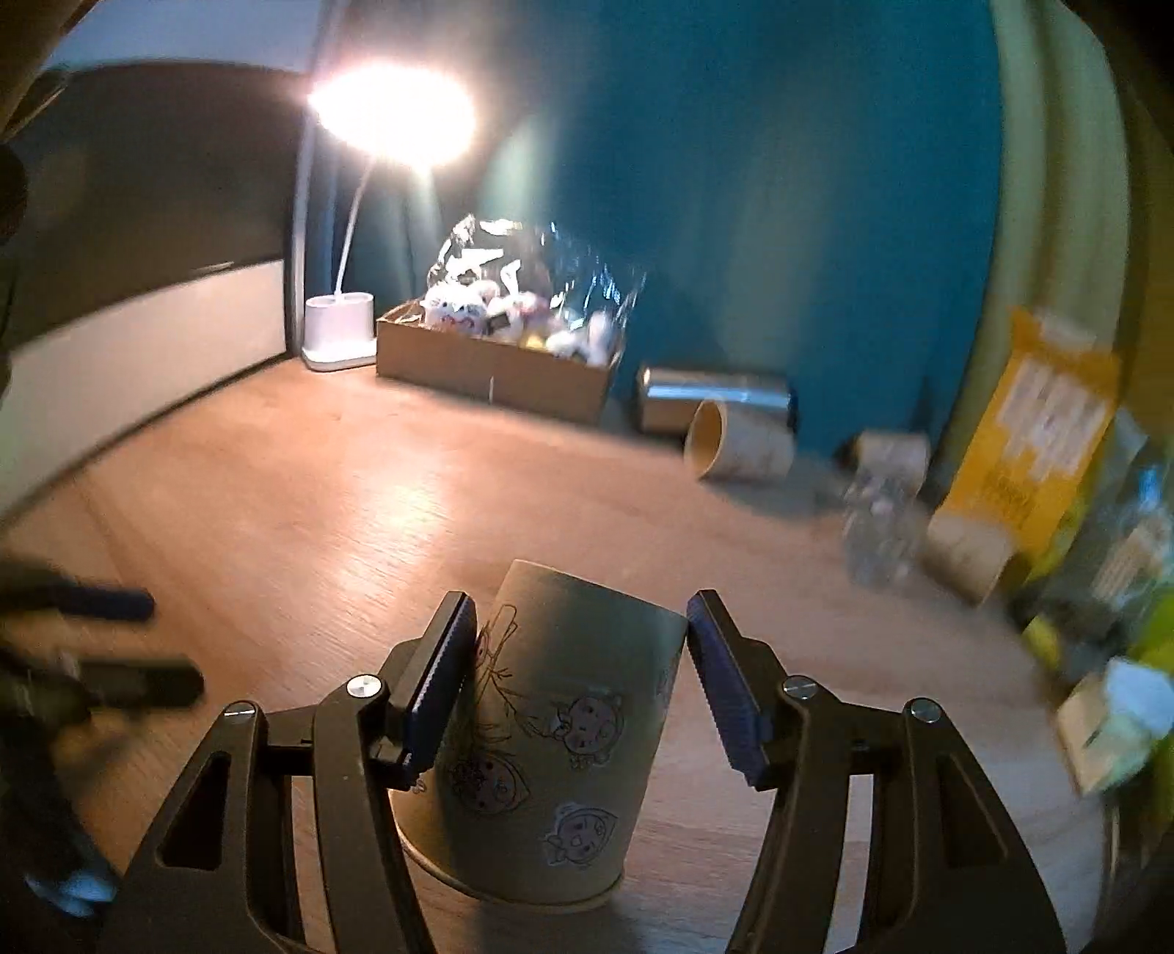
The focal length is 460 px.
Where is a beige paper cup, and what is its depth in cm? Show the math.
Pixel: (731, 442)
Opposite edges: (739, 479), (741, 406)
Size in pixels = √((741 - 739)² + (479 - 406)²) = 73 px
Physical size ≈ 6.3 cm
Depth = focal length × physical size / size in pixels = 460 × 6.3 / 73 = 39.7 cm
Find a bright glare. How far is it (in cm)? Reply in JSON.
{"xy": [413, 117], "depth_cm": 33.2}
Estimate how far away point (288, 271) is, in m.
0.431
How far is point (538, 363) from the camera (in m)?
0.420
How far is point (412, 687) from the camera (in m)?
0.081
